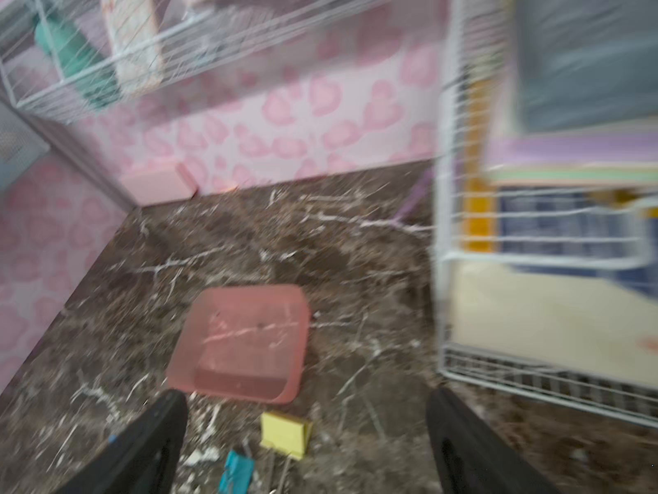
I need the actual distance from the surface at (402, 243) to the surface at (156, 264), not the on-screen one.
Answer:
Around 49.4cm
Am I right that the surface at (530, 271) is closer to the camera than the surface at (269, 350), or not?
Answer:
Yep
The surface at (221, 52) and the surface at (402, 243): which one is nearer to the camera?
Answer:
The surface at (221, 52)
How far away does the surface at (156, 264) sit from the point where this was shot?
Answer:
Around 55.3cm
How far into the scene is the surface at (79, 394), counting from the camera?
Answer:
Around 41.9cm
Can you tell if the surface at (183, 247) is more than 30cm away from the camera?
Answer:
Yep
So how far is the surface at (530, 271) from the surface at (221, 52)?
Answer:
Around 34.3cm
